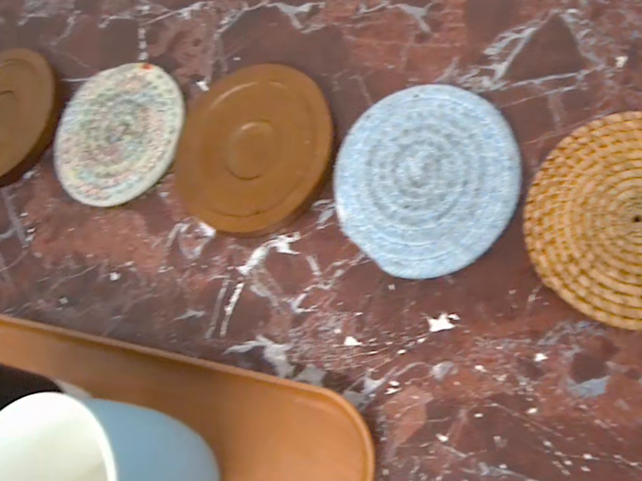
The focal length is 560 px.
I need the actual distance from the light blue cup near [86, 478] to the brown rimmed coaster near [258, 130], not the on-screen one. 0.214 metres
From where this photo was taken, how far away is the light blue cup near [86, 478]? 0.294 metres
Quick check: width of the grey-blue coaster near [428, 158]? 0.106 metres
